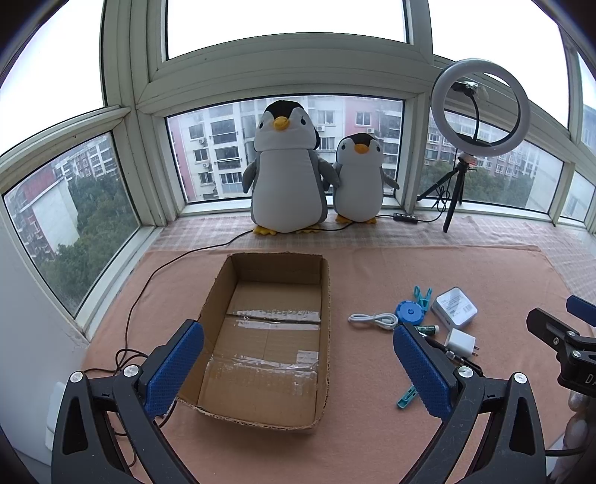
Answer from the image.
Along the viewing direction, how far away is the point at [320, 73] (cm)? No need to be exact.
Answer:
around 37 cm
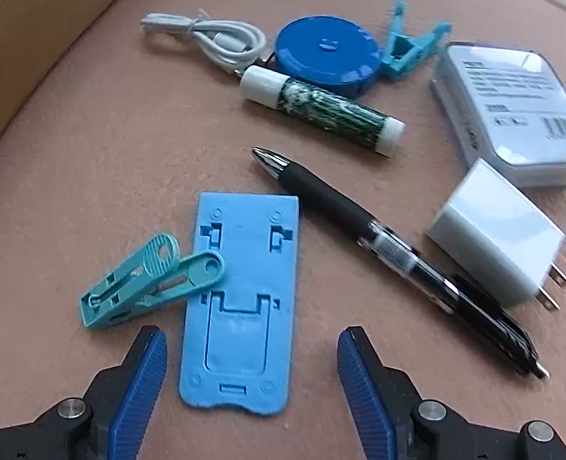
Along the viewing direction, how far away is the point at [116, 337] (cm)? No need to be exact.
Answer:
around 13 cm
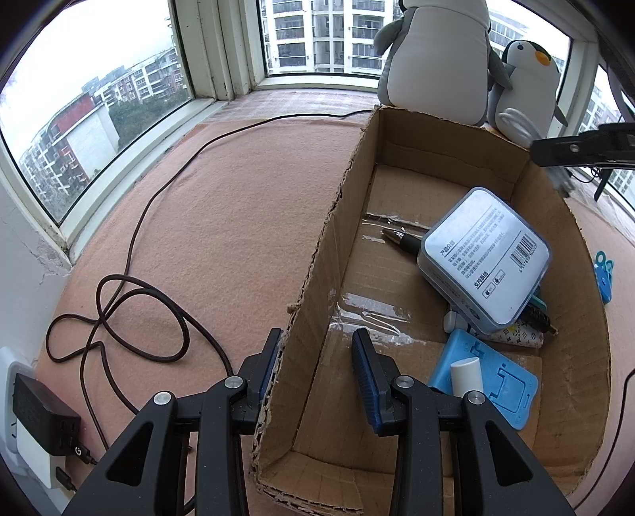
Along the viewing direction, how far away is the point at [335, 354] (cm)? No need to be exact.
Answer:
around 13 cm
